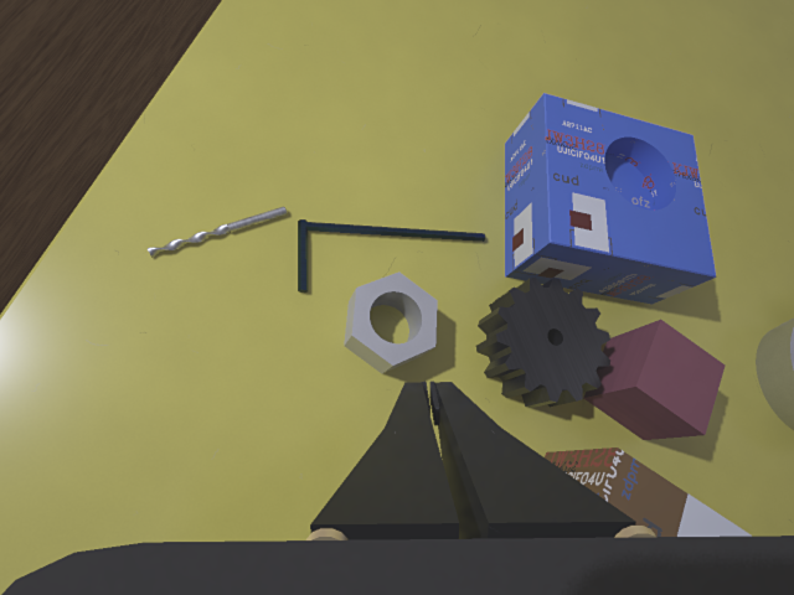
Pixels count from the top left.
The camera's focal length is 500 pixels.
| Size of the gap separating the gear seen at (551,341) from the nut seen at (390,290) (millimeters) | 24 |
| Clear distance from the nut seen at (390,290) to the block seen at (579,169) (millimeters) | 44 |
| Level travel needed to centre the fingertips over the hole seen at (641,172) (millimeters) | 149 |
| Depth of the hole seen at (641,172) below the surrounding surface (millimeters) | 14 |
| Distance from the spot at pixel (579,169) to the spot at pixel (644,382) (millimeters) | 90 |
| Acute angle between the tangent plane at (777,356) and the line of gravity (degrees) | 11 |
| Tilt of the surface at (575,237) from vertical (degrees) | 90 |
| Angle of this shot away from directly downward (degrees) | 25 |
